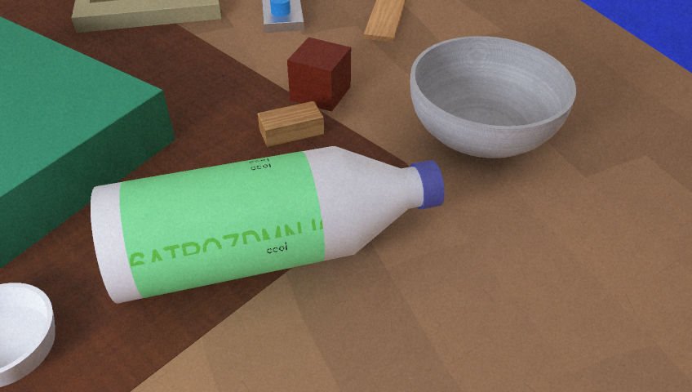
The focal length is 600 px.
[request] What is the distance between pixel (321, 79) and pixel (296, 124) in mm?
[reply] 47
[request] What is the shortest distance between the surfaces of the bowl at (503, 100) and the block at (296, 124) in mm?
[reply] 68
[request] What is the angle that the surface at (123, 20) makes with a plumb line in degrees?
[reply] 0
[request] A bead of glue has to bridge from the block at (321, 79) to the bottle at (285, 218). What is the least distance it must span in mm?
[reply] 104
